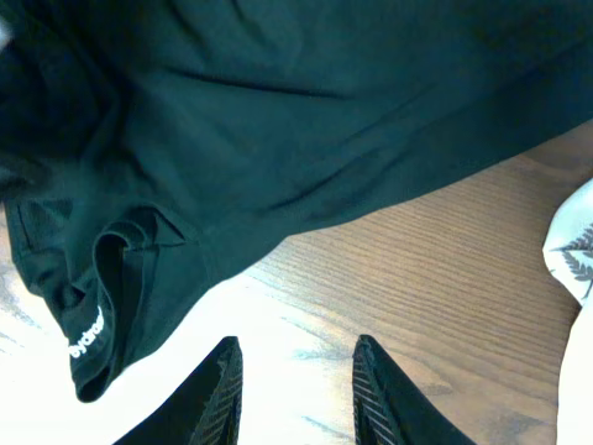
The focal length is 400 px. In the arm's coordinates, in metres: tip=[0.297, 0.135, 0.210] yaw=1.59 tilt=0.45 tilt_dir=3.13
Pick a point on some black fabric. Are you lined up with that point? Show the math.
Black fabric: at (225, 124)
Where the gripper would land: (295, 271)
Gap right in the picture ≈ -0.054 m
Gap up in the picture ≈ 0.114 m
Picture right, in the arm's axes = (cos(yaw), sin(yaw)) = (cos(1.59), sin(1.59)) = (-0.019, 1.000)
Picture up, in the arm's axes = (-sin(yaw), cos(yaw)) = (-1.000, -0.019)
Move = gap right × picture right + gap up × picture up = -0.054 × (-0.019, 1.000) + 0.114 × (-1.000, -0.019) = (-0.113, -0.056) m
Goal = tip + move = (0.297, 0.135) + (-0.113, -0.056) = (0.184, 0.079) m
Distance to move = √((-0.113)² + (-0.056)²) = 0.126 m
Lined up (within 0.02 m)? 0.126 ≥ 0.02, so no
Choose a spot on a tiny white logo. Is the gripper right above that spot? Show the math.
Tiny white logo: at (77, 350)
Where the gripper would land: (295, 271)
Gap right in the picture ≈ -0.163 m
Gap up in the picture ≈ -0.058 m
Picture right, in the arm's axes = (cos(yaw), sin(yaw)) = (cos(1.59), sin(1.59)) = (-0.019, 1.000)
Picture up, in the arm's axes = (-sin(yaw), cos(yaw)) = (-1.000, -0.019)
Move = gap right × picture right + gap up × picture up = -0.163 × (-0.019, 1.000) + (-0.058) × (-1.000, -0.019) = (0.061, -0.162) m
Goal = tip + move = (0.297, 0.135) + (0.061, -0.162) = (0.358, -0.027) m
Distance to move = √(0.061² + (-0.162)²) = 0.173 m
Lined up (within 0.02 m)? 0.173 ≥ 0.02, so no
